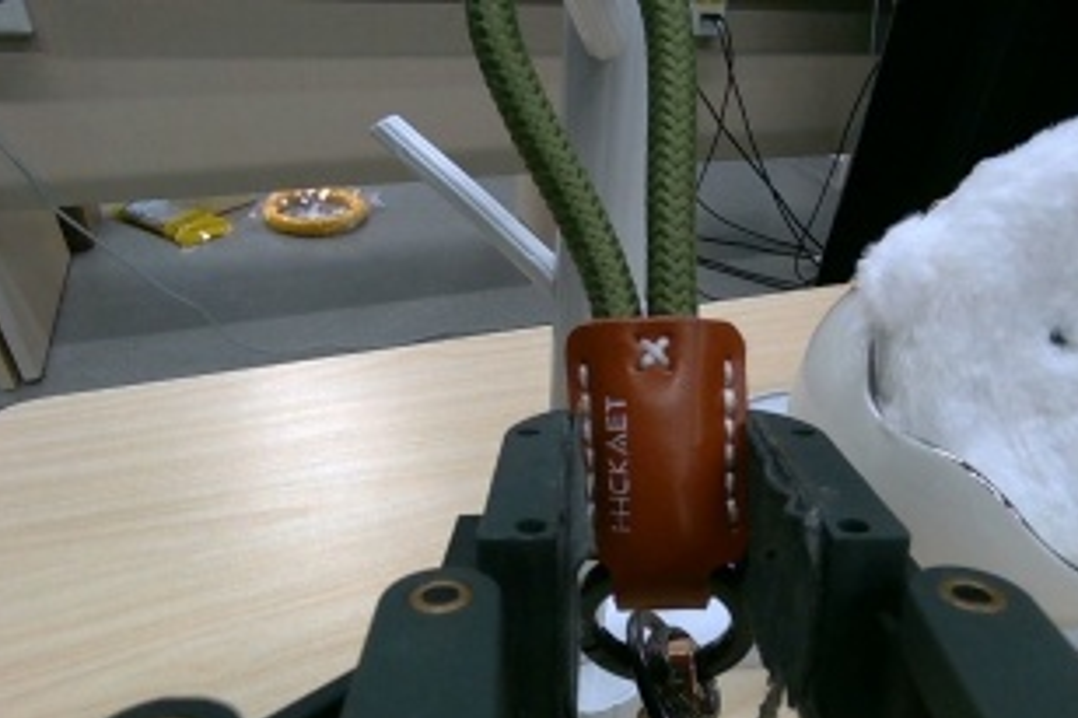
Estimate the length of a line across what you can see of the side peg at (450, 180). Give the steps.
True size ~ 4.8 cm
Edge pixels: (385, 119), (551, 275)
Apparent size = sqrt((551 - 385)**2 + (275 - 119)**2) = 228 px
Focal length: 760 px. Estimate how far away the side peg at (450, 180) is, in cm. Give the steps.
Distance = focal length * true size / apparent size = 760 * 4.8 / 228 = 16.0 cm
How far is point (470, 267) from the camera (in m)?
1.87
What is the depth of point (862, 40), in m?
1.77
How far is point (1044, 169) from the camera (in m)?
0.20
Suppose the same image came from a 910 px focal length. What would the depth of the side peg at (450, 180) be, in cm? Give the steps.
Distance = focal length * true size / apparent size = 910 * 4.8 / 228 = 19.2 cm
